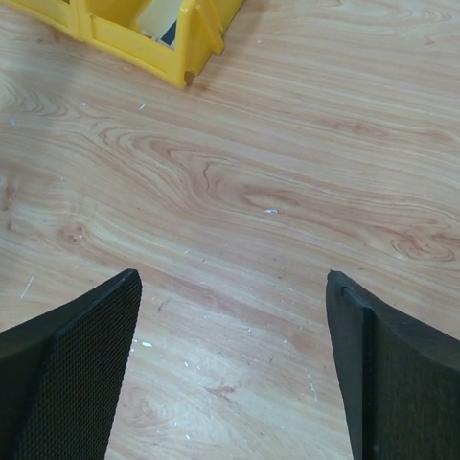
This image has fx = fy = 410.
the yellow plastic three-compartment bin @ (125, 31) from gripper fingertips = 300 millimetres
